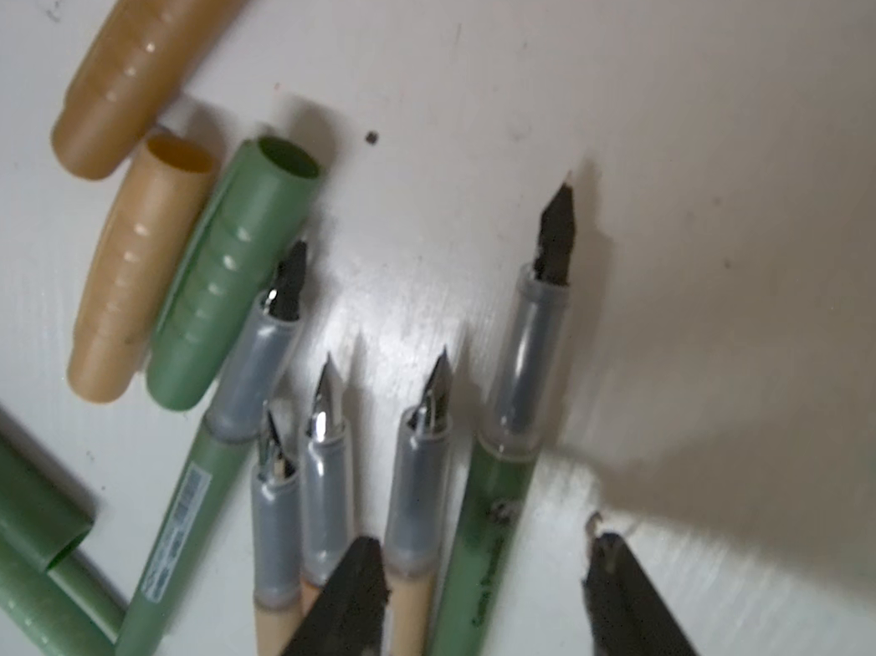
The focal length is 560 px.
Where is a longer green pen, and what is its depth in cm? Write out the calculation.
Pixel: (507, 444)
Edge pixels: (469, 467), (529, 483)
Size in the image = √((529 − 469)² + (483 − 467)²) = 62 px
Physical size ≈ 1.1 cm
Depth = focal length × physical size / size in the image = 560 × 1.1 / 62 = 9.9 cm
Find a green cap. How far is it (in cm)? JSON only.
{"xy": [257, 208], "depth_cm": 9.5}
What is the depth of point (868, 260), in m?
0.09
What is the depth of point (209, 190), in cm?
10.6
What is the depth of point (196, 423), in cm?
12.8
